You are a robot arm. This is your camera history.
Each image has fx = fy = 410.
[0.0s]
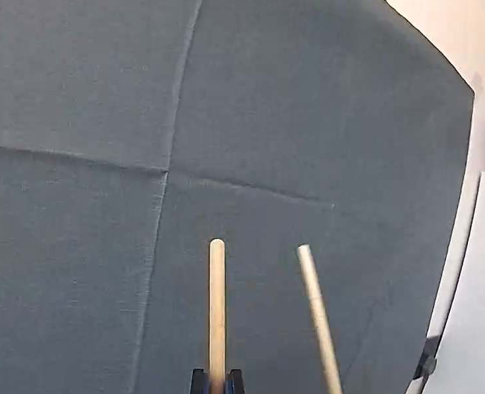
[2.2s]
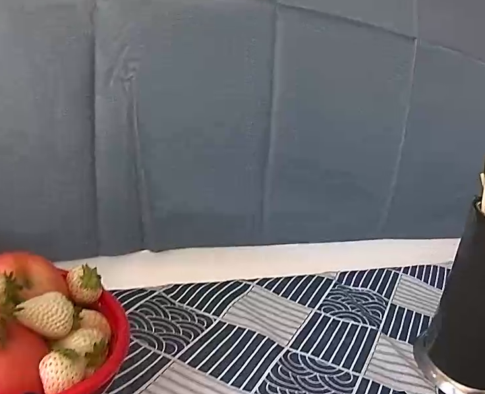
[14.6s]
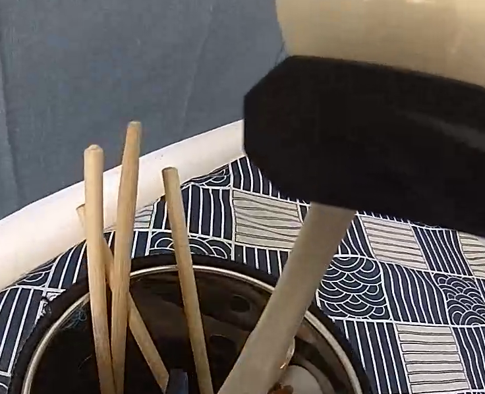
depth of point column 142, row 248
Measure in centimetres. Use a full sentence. Point column 142, row 248 is at a depth of 33.3 centimeters.
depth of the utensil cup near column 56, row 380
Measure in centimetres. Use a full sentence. Seen from the camera, the utensil cup near column 56, row 380 lies at a depth of 9.9 centimeters.
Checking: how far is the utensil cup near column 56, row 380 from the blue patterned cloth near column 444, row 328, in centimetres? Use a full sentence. Measured point to point, the utensil cup near column 56, row 380 and the blue patterned cloth near column 444, row 328 are 36.6 centimeters apart.
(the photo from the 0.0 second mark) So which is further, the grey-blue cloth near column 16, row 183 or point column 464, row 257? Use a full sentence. Checking the grey-blue cloth near column 16, row 183 against point column 464, row 257, the farther from the camera turns out to be point column 464, row 257.
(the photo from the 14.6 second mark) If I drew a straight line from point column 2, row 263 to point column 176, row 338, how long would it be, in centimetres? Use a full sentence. The segment joining point column 2, row 263 and point column 176, row 338 has a length of 23.0 centimeters.
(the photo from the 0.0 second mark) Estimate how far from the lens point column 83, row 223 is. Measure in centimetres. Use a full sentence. Point column 83, row 223 appears at a camera distance of 29.1 centimeters.
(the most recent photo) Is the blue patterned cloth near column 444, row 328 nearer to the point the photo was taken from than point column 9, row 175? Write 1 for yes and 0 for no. 0
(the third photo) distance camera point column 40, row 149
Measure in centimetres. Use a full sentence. The range from the camera to point column 40, row 149 is 30.9 centimeters.
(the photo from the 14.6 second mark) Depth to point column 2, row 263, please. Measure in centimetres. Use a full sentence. In camera coordinates, point column 2, row 263 has a depth of 28.8 centimeters.
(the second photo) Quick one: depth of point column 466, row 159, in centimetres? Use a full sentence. The distance between the camera and point column 466, row 159 comes out to 58.6 centimeters.
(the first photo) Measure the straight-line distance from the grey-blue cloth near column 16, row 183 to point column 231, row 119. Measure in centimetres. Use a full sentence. Measured point to point, the grey-blue cloth near column 16, row 183 and point column 231, row 119 are 19.1 centimeters apart.
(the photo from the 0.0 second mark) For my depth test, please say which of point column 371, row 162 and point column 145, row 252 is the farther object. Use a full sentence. Between point column 371, row 162 and point column 145, row 252, the one lying at greater depth is point column 371, row 162.
